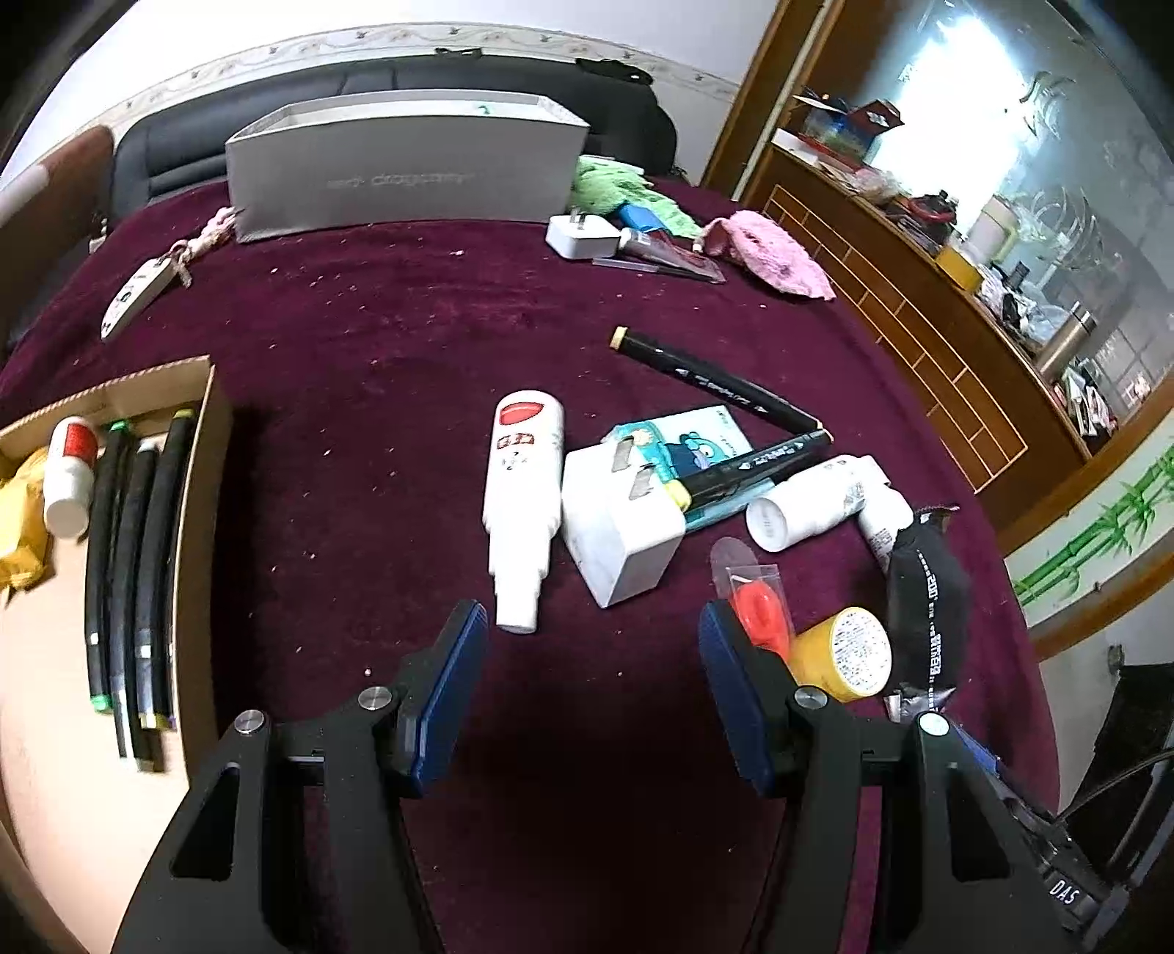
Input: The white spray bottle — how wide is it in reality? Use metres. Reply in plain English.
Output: From the image, the width of the white spray bottle is estimated at 0.030 meters.
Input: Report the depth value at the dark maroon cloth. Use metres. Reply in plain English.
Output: The camera sees the dark maroon cloth at a depth of 0.232 meters.
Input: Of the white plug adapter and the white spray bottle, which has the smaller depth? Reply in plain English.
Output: Of the white plug adapter and the white spray bottle, nearest the camera position is the white plug adapter.
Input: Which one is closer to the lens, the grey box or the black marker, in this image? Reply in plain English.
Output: For the grey box versus the black marker, closer to the camera is the black marker.
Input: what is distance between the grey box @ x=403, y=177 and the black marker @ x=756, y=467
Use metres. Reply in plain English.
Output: As the crow flies, the grey box to the black marker is 0.318 meters.
